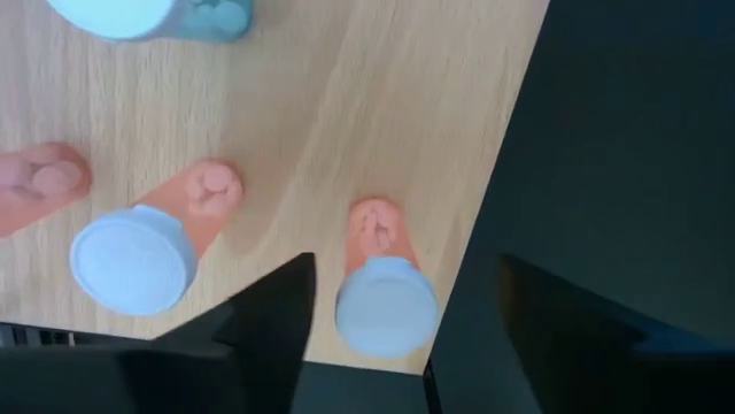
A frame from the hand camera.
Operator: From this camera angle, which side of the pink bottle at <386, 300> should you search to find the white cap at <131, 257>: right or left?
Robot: left
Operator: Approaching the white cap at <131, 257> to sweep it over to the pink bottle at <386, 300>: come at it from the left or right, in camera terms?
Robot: left
